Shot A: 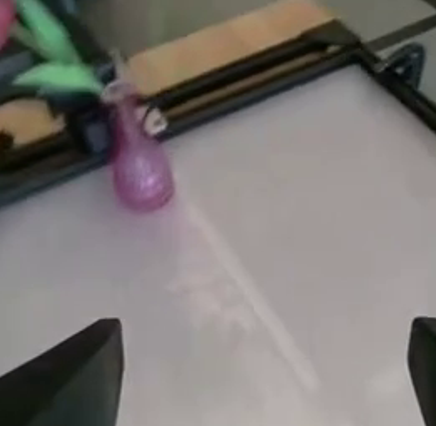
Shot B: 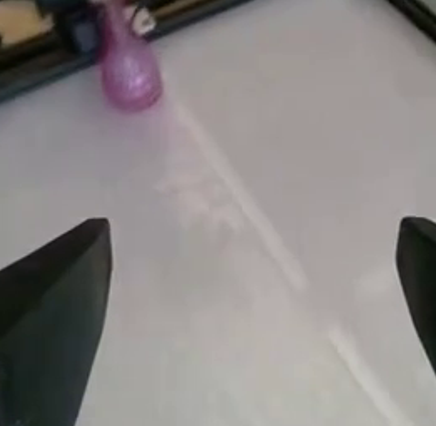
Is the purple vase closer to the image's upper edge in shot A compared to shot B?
no
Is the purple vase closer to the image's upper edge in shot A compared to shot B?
no
